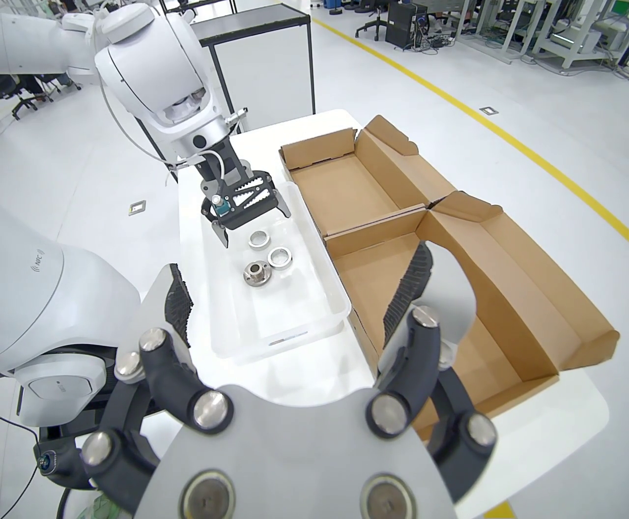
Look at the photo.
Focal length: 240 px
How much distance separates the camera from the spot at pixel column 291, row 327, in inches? about 16.4in
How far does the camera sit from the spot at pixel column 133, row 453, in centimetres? about 6.1cm
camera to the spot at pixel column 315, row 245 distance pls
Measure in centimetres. about 42.7cm
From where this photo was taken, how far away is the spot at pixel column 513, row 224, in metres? about 0.522m
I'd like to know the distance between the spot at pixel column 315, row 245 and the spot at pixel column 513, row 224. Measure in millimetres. about 479mm
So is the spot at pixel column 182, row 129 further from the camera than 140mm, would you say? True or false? true
